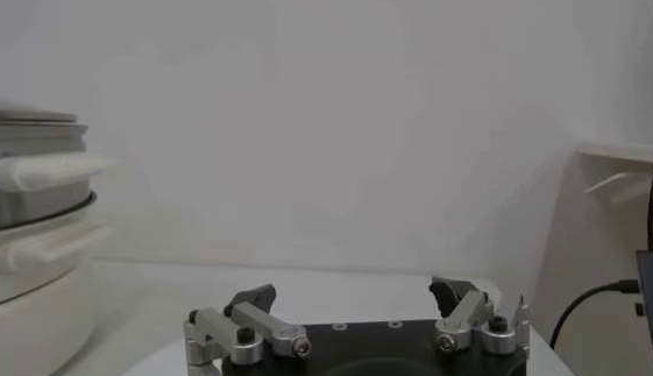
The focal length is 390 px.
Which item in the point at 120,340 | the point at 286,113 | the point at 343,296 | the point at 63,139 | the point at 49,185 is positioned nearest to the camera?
the point at 49,185

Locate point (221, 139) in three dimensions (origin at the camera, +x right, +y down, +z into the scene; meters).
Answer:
(-0.156, -0.072, 0.580)

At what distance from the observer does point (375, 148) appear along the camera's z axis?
0.579 meters

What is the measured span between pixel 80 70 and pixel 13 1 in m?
0.124

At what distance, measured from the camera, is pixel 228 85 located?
0.565 metres

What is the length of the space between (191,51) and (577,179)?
608 mm

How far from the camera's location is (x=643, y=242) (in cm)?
50.6

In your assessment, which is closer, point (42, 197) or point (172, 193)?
point (42, 197)

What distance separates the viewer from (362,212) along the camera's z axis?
598 millimetres

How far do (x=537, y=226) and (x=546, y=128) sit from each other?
0.503 feet

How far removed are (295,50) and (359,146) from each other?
164 millimetres

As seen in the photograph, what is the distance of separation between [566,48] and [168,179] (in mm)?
618

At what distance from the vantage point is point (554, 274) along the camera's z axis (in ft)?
2.003

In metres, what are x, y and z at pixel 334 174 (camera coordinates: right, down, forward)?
(0.012, -0.021, 0.587)

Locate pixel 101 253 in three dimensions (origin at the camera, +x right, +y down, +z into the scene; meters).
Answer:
(-0.361, 0.105, 0.622)

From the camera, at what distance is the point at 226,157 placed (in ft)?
1.921

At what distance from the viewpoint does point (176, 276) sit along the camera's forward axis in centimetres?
56.5

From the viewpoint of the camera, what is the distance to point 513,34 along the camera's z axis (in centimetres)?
54.6

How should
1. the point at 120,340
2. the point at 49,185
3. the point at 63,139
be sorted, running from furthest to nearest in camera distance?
the point at 120,340, the point at 63,139, the point at 49,185

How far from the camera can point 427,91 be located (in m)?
0.563

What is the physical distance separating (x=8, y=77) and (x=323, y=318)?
0.572m

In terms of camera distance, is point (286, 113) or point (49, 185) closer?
point (49, 185)

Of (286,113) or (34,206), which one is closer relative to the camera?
(34,206)
